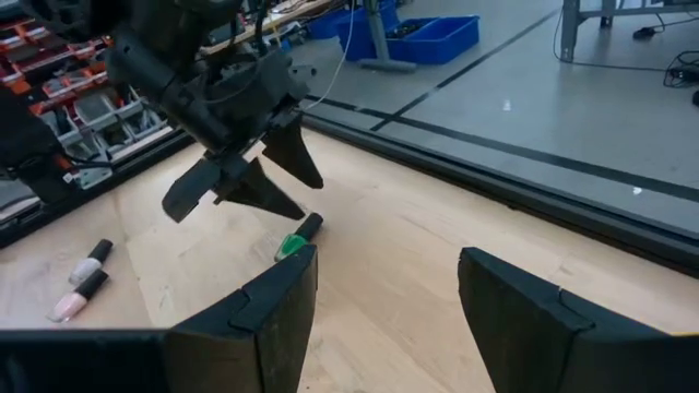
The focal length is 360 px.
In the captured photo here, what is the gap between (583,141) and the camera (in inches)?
65.92

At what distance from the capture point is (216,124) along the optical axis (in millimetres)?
295

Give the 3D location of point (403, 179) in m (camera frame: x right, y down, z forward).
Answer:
(0.058, -0.021, 0.392)

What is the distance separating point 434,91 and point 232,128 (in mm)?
2521

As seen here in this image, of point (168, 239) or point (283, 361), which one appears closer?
point (283, 361)

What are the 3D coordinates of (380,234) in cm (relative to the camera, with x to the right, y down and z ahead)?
(2.8, 3.3, 33.4)

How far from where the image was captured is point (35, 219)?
22.01 inches

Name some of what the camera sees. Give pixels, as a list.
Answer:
- green nail polish bottle [294, 245]

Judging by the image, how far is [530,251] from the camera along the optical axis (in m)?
0.272

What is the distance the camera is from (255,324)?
0.195 feet

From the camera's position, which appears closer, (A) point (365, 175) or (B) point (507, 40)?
(A) point (365, 175)

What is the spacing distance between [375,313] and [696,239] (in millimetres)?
217

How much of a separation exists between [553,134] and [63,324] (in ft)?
6.553

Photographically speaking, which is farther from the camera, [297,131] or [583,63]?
[583,63]

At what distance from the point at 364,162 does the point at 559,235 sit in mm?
236

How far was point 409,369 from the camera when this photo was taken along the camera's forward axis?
9.02 inches

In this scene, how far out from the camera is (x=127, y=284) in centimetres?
38.7

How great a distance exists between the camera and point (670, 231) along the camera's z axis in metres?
0.233
